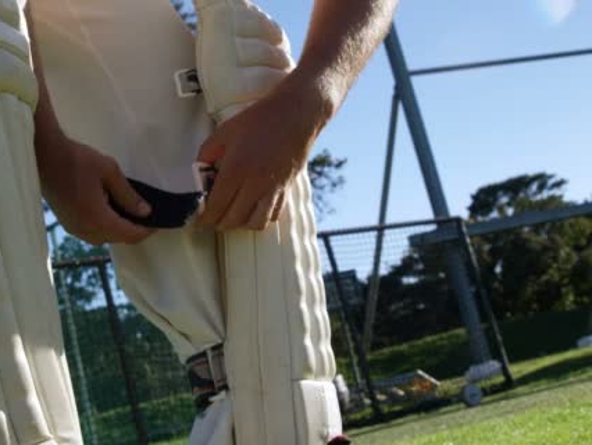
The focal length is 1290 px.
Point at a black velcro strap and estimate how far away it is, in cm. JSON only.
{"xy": [161, 206], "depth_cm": 136.4}
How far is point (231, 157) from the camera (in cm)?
131.7
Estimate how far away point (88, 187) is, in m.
1.36
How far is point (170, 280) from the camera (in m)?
1.41
